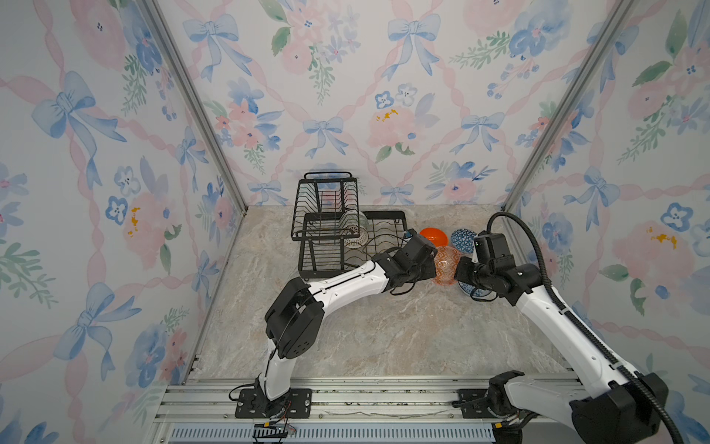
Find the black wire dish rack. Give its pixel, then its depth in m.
(336, 237), 0.813 m
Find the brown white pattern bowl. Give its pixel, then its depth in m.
(355, 243), 1.085 m
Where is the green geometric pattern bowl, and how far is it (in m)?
(361, 219), 1.104 m
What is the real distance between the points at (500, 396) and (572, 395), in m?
0.19
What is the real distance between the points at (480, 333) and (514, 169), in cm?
66.1
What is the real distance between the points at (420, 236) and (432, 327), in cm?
38.0
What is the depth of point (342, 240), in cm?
82.4
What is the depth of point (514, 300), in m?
0.54
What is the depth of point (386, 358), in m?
0.83
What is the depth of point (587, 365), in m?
0.43
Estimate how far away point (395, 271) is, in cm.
61.3
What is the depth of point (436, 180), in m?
1.15
